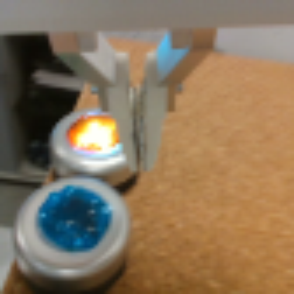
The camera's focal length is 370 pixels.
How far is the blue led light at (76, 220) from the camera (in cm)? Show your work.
Actual span ≈ 4.4 cm
Edges: (50, 194), (97, 241)
Span in the image = √((97 − 50)² + (241 − 194)²) = 66 px
Distance = focal length × actual span ÷ span in the image = 370 × 4.4 ÷ 66 = 24.7 cm
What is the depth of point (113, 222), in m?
0.230
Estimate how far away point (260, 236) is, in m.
0.270
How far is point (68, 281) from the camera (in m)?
0.214
